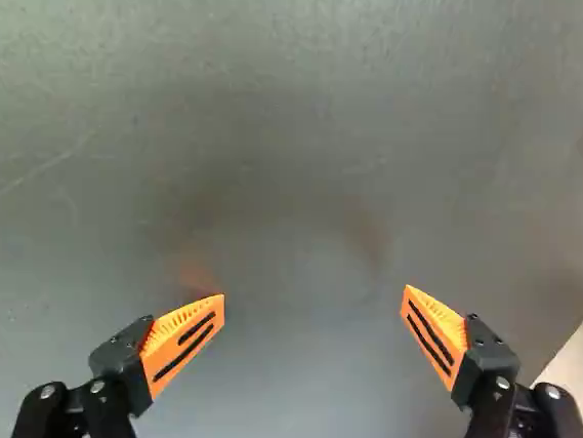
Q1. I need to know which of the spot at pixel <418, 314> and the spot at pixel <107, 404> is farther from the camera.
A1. The spot at pixel <418, 314>.

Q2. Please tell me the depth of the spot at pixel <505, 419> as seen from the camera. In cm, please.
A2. 7.9 centimeters.

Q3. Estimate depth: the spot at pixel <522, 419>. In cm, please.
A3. 8.7 centimeters.

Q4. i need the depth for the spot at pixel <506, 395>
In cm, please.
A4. 8.7 centimeters.

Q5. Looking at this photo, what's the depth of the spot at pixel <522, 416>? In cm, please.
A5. 8.7 centimeters.

